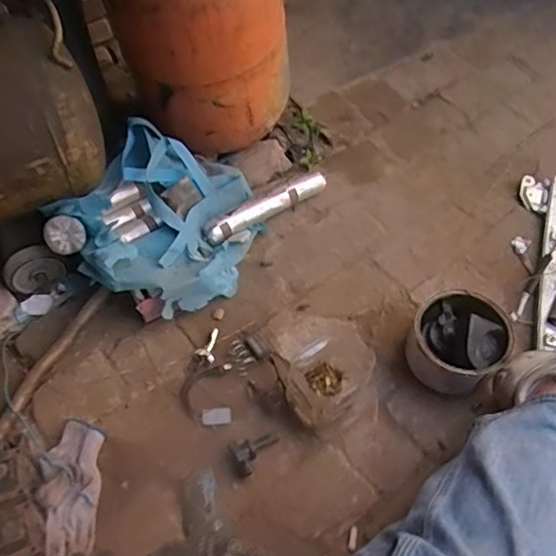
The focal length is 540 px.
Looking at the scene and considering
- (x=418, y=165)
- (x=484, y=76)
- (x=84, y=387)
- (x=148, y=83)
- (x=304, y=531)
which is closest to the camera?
(x=304, y=531)

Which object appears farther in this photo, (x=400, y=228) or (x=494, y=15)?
(x=494, y=15)

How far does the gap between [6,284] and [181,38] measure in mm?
531

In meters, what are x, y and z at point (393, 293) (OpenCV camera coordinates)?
(0.207, 0.029, 0.975)

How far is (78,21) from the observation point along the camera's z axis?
1168 millimetres

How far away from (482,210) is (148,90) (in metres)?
0.690

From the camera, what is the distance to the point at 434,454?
827 millimetres

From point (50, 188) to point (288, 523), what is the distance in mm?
646

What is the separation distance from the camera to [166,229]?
3.240ft

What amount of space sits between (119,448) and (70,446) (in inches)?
2.94

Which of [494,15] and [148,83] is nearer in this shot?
[148,83]

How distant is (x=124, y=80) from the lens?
132.9cm

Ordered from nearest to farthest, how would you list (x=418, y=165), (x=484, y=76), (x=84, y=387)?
(x=84, y=387) < (x=418, y=165) < (x=484, y=76)

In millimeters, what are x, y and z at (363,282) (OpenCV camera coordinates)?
(155, 9, 988)

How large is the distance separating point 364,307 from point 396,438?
0.778ft

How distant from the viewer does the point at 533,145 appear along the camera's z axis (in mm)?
1152

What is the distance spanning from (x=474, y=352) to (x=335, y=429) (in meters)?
0.246

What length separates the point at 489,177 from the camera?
1118mm

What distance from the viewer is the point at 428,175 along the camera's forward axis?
1.133 metres

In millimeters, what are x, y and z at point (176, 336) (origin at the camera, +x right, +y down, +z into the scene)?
(-181, 104, 950)

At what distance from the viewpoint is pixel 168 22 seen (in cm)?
85.4

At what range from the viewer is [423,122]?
123.2 cm
